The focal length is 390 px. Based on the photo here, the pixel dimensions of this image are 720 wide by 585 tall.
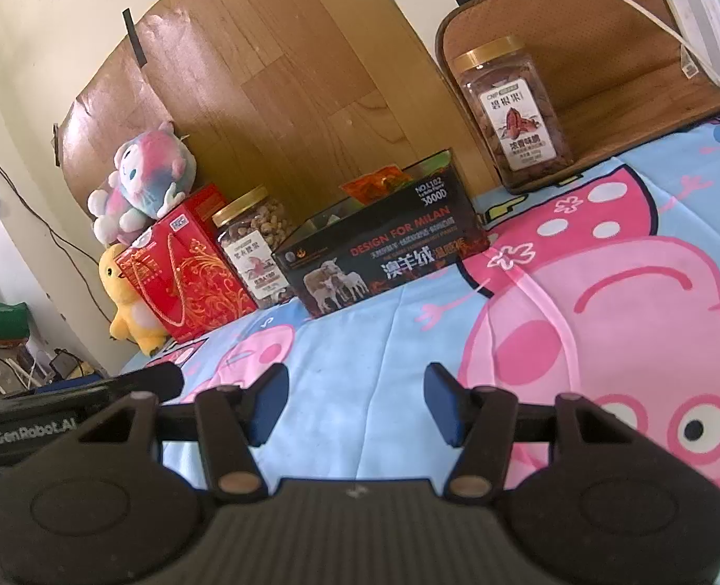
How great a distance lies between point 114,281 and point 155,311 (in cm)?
10.2

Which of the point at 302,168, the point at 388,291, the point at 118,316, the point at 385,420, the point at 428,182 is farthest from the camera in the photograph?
the point at 118,316

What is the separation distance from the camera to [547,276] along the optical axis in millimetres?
240

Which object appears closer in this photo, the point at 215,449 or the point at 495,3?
the point at 215,449

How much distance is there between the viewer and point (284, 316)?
45.4cm

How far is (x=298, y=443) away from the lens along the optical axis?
0.790ft

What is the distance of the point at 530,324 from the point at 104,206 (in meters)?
0.64

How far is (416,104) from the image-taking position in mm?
480

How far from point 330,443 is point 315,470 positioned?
20 mm

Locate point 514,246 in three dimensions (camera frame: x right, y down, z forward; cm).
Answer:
(12.6, -3.7, 29.8)

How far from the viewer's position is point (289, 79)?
0.49 metres

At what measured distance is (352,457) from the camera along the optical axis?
20.8 cm

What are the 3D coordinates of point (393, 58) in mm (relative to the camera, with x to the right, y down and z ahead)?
(45, -310, 449)

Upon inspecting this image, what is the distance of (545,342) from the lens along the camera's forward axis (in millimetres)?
196

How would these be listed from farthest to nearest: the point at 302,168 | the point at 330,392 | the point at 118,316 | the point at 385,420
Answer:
the point at 118,316 > the point at 302,168 > the point at 330,392 > the point at 385,420

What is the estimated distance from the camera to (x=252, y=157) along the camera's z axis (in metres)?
0.56

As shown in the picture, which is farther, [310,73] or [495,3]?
[310,73]

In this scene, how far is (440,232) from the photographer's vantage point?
1.064 ft

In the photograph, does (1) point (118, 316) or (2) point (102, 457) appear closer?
(2) point (102, 457)

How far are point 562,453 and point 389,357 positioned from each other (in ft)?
0.69

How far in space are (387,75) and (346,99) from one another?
0.07m

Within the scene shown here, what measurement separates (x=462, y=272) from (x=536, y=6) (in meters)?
0.37

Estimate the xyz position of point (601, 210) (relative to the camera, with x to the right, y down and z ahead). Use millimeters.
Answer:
(194, -64, 263)
